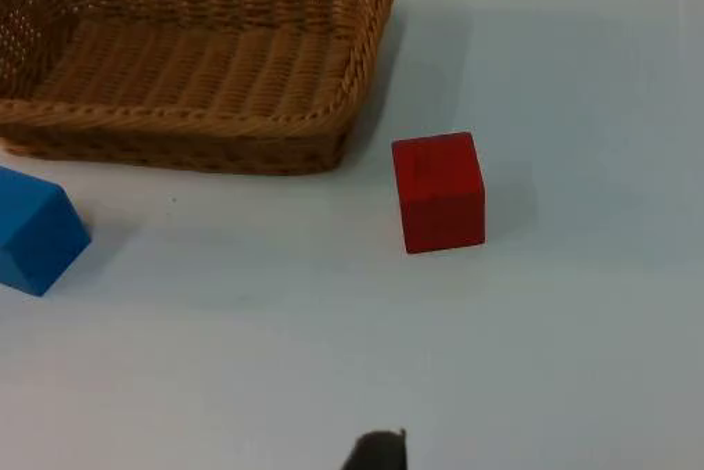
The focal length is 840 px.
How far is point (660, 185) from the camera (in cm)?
53.1
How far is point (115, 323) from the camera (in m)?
0.485
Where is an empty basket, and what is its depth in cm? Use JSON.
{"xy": [196, 133], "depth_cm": 50.1}
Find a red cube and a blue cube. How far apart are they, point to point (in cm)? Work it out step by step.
Red cube: at (440, 192), depth ~ 47.3 cm
Blue cube: at (35, 233), depth ~ 48.2 cm
Difference across the image ~ 23.0 cm
Depth difference = 48.2 - 47.3 = 0.9 cm
Straight-line distance = sqrt(difference across the image**2 + depth difference**2) = sqrt(23.0**2 + 0.9**2) = 23.0 cm
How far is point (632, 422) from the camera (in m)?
0.426
